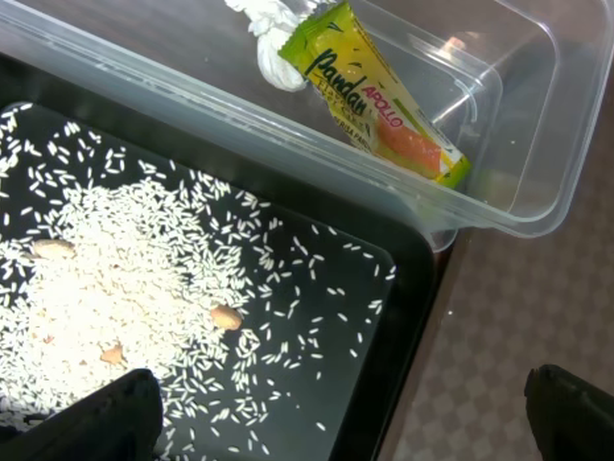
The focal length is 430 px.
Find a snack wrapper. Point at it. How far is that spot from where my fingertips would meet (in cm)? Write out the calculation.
Where the fingertips would meet: at (335, 389), depth ≈ 9.5 cm
Snack wrapper: at (330, 50), depth ≈ 23.1 cm
Ahead = object depth - fingertip depth = 23.1 - 9.5 = 13.6 cm
Right of the fingertips ≈ -0.4 cm
Down from the fingertips ≈ -13.5 cm
Distance = sqrt(ahead^2 + right^2 + down^2) = sqrt(13.6^2 + (-0.4)^2 + (-13.5)^2) = 19.2 cm
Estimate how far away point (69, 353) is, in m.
0.234
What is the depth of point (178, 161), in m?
0.255
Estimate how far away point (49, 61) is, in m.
0.198
